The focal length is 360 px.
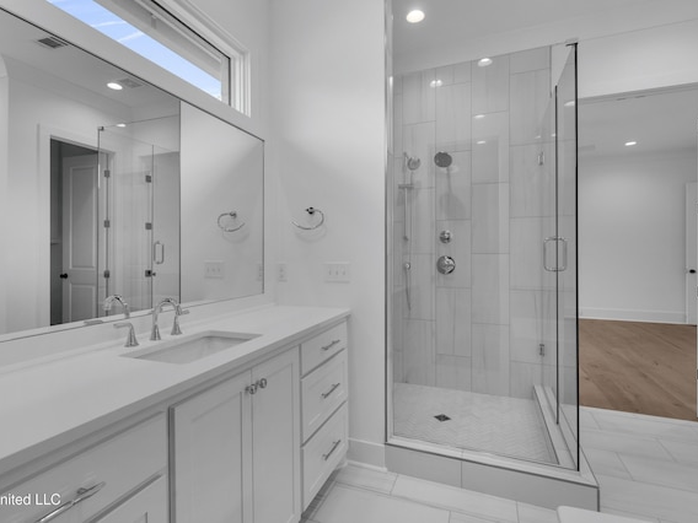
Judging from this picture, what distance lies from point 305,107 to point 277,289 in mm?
1191

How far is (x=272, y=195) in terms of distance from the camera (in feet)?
7.80

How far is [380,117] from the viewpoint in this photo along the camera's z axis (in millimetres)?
2129

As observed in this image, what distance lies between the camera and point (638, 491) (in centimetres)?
187

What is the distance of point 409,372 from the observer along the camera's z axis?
2.40 meters

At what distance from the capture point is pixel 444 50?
3.16 metres

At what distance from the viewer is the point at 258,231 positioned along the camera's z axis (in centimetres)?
225

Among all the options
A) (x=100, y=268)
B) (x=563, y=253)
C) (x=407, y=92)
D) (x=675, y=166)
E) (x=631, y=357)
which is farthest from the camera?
(x=675, y=166)

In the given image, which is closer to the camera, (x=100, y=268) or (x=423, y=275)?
(x=100, y=268)

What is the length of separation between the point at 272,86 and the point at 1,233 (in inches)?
70.6

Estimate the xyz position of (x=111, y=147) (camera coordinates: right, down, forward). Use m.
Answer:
(-0.93, -0.45, 1.42)

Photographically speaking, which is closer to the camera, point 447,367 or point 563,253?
point 563,253

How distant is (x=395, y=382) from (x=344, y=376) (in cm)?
36

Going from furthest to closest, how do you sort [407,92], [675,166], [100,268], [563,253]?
[675,166], [407,92], [563,253], [100,268]

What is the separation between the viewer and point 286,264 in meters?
2.38

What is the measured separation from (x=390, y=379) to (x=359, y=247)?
0.81m

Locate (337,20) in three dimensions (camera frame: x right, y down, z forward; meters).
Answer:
(-0.07, -1.49, 2.23)

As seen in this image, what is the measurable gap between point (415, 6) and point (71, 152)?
2.54m

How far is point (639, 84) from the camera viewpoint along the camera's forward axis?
2593mm

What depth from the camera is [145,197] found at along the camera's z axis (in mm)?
1593

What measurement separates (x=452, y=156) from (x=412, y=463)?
1.90 metres

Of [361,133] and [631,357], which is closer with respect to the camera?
[361,133]

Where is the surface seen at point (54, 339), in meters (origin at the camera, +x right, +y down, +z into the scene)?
(-0.99, 0.26, 1.22)
